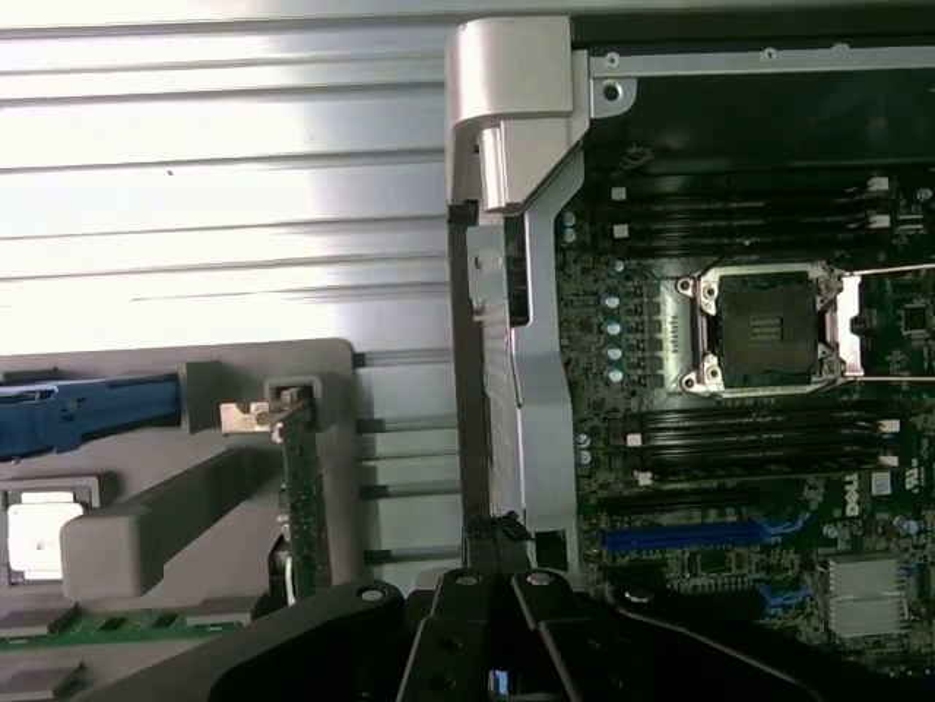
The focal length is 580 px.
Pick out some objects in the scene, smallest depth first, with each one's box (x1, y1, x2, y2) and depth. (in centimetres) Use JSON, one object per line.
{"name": "blue plastic bracket", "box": [0, 374, 181, 461], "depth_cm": 20.4}
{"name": "green expansion card", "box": [280, 405, 332, 600], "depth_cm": 28.5}
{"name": "green expansion card", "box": [0, 610, 241, 652], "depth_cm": 32.2}
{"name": "open computer chassis", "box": [447, 9, 935, 676], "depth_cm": 32.8}
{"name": "green computer motherboard", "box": [555, 168, 935, 676], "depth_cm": 33.1}

